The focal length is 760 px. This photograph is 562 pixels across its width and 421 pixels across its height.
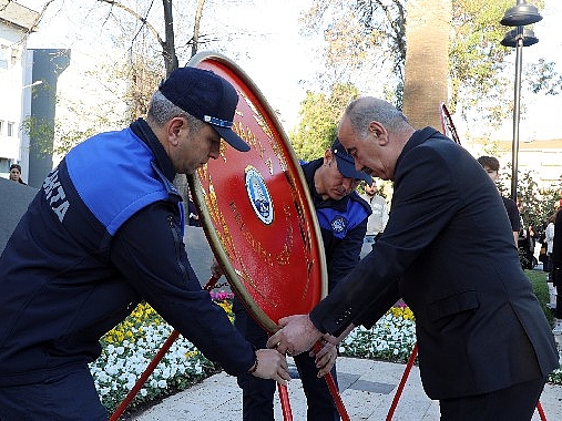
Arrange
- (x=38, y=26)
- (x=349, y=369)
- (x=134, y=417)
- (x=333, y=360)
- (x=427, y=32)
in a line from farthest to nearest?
(x=38, y=26) > (x=427, y=32) > (x=349, y=369) > (x=134, y=417) > (x=333, y=360)

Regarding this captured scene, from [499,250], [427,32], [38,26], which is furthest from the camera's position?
[38,26]

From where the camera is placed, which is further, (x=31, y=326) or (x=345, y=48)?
(x=345, y=48)

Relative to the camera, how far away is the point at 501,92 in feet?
97.5

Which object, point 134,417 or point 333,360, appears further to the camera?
point 134,417

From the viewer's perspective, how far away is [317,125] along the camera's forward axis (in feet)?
145

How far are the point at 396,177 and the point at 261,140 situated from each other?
85cm

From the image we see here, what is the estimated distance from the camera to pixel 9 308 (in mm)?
2291

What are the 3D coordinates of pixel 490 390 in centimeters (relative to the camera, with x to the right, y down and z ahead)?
(72, 62, 263)

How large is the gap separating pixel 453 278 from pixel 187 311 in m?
0.96

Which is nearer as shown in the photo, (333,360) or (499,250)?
(499,250)

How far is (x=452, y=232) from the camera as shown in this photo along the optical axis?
2.70m

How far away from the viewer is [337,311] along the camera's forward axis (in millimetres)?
2898

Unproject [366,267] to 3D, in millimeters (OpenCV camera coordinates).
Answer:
(314, 210, 2800)

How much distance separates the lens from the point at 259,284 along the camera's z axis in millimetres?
2925

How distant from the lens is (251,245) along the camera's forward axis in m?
2.95

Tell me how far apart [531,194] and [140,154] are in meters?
17.4

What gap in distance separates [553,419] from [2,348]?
4.94m

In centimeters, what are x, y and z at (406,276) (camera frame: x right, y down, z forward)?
(48, 25, 290)

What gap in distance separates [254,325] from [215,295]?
21.3ft

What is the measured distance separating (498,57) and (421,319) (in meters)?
27.7

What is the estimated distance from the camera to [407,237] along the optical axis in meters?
2.70

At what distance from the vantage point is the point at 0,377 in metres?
2.32
